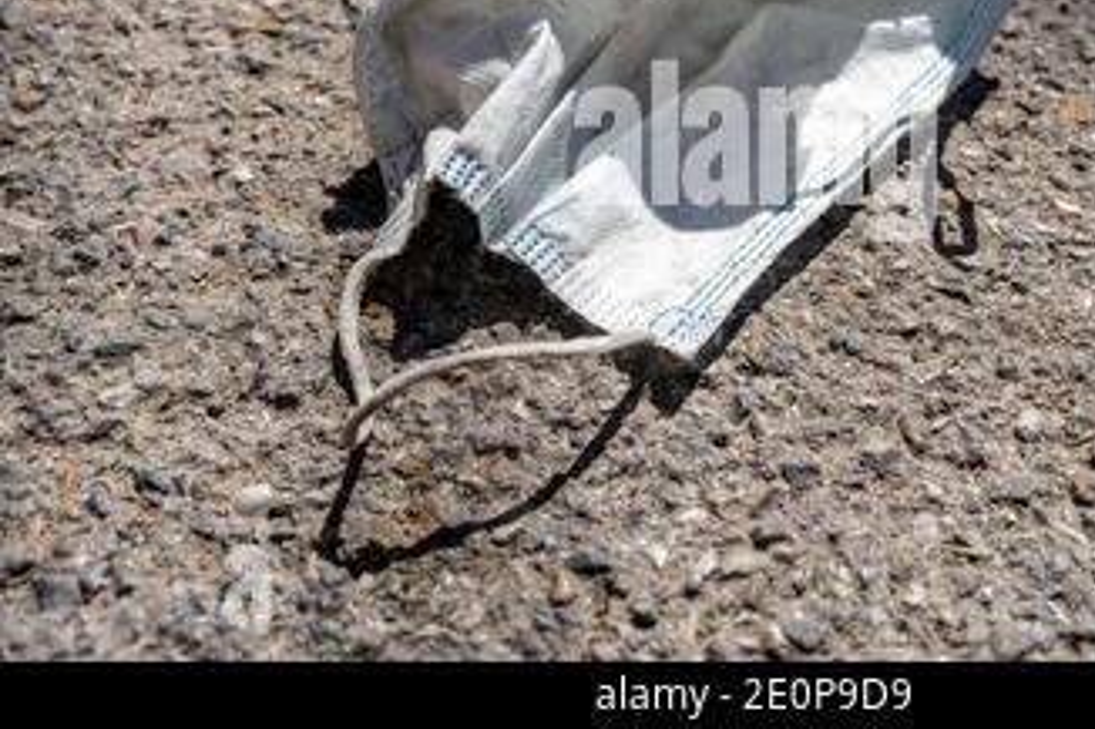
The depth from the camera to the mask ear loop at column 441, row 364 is 51.7 cm.
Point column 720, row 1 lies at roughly 58.9 cm from the camera.
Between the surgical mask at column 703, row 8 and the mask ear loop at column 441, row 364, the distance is 11.5 cm.
